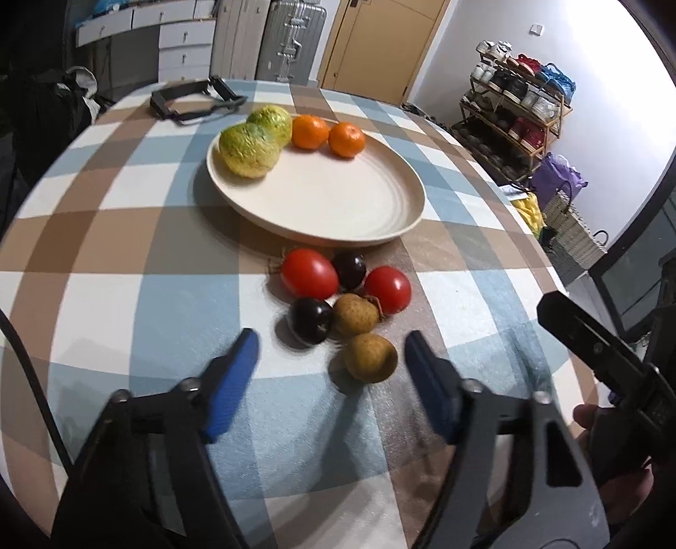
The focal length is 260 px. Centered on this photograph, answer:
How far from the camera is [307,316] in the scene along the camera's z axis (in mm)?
150

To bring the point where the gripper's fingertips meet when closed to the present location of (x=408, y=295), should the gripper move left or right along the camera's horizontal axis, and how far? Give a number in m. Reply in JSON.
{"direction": "right", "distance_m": 0.055}

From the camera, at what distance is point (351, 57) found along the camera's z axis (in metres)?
2.152

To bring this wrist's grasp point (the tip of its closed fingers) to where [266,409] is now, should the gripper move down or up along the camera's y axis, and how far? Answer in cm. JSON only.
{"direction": "down", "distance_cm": 4.9}

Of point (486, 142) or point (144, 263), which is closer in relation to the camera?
point (144, 263)

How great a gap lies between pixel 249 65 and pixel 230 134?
182.9cm

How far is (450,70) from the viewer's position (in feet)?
6.969

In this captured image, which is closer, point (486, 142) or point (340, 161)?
point (340, 161)

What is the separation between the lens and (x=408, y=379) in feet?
0.539

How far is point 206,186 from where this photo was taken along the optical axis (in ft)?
0.747

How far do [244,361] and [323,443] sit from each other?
0.077 metres

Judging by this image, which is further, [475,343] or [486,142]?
[486,142]

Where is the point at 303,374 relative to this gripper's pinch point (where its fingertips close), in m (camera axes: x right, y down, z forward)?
(-0.017, 0.033, 0.021)

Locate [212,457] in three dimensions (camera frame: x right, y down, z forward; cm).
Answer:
(-6.6, 10.7, 10.4)

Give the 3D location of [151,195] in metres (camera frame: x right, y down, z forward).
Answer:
(-0.174, -0.068, 0.202)

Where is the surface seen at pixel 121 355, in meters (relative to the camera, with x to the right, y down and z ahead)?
(-0.135, 0.058, 0.118)

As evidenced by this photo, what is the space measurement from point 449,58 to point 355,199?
328.3 centimetres

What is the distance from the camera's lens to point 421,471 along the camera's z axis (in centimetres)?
12.3

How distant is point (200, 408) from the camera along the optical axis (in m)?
0.064

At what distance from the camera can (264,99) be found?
408 millimetres

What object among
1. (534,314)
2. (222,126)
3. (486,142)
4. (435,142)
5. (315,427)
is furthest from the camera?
(486,142)

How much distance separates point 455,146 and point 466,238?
0.390 m

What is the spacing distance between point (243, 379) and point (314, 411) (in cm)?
6.5

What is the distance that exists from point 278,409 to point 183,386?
80 millimetres

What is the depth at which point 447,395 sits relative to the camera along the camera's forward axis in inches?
2.76

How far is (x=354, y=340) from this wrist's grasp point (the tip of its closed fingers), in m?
0.027

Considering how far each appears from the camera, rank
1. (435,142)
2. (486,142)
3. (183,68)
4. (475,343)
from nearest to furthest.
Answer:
(475,343), (435,142), (183,68), (486,142)
